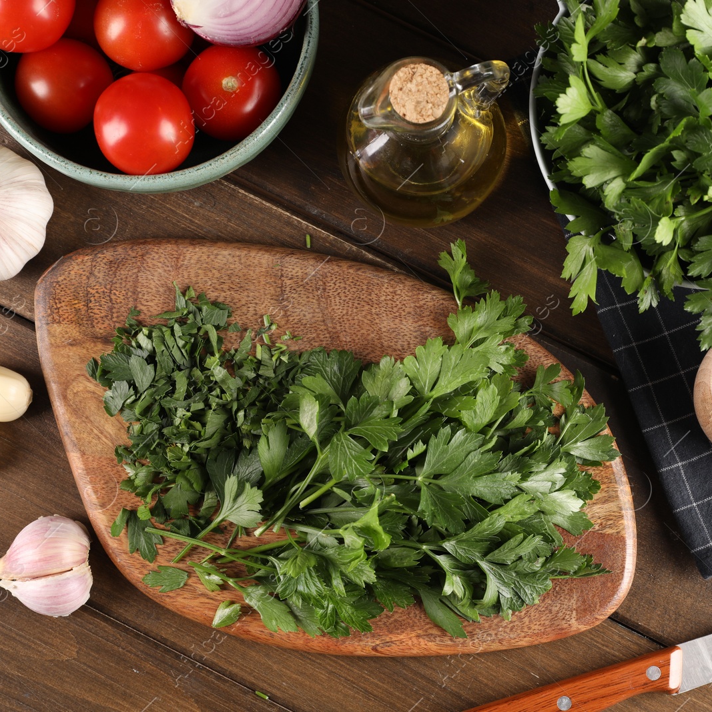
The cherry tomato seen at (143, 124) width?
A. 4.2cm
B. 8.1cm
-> A.
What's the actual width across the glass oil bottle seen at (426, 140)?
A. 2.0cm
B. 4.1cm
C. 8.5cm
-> C.
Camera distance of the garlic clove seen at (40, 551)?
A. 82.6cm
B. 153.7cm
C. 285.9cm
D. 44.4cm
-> D.
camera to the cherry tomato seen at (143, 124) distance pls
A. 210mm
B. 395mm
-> B.
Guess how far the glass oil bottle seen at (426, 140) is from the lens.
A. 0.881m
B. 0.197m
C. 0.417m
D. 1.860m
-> C.
